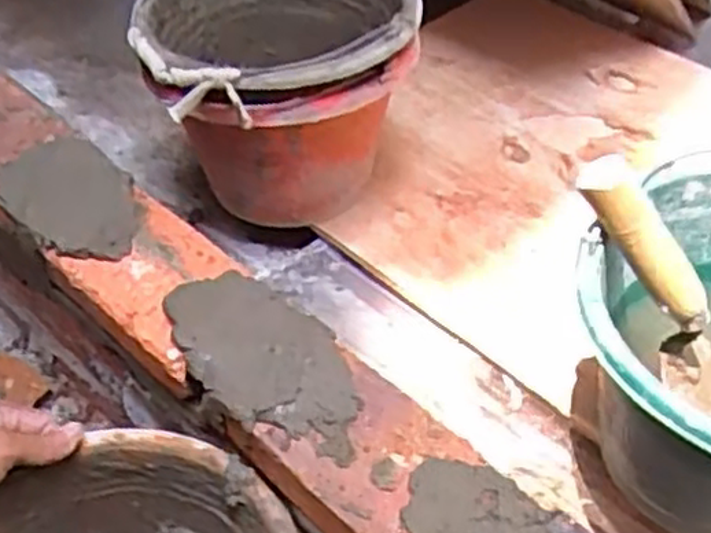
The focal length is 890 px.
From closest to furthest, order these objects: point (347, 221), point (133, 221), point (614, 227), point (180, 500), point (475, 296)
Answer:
point (614, 227) < point (180, 500) < point (133, 221) < point (475, 296) < point (347, 221)

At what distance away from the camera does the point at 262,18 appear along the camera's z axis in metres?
0.871

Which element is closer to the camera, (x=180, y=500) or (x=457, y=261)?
(x=180, y=500)

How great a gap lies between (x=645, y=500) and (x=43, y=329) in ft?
1.880

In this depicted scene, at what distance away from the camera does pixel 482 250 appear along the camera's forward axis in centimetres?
83.9

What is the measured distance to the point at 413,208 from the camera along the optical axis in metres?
0.873

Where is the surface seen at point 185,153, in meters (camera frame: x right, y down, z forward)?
(-0.179, -0.119, 0.946)

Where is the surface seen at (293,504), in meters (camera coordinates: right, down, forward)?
(-0.042, 0.161, 0.591)

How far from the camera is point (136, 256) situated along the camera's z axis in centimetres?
67.6

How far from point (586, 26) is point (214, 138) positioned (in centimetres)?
57.1

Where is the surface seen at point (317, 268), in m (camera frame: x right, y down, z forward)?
(-0.035, 0.002, 0.833)

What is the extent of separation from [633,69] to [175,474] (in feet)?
2.381

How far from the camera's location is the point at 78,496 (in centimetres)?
61.0

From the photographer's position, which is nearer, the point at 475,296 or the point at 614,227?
the point at 614,227

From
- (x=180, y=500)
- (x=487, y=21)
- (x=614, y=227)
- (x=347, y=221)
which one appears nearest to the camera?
(x=614, y=227)

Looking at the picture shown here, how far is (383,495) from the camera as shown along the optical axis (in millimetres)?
548

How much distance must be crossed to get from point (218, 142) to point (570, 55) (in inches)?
19.33

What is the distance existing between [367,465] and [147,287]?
21.6 cm

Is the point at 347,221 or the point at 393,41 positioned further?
the point at 347,221

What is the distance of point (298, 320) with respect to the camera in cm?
63.1

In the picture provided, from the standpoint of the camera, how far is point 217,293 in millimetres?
643

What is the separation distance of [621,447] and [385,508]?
18.1cm

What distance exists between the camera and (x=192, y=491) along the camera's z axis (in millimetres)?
618
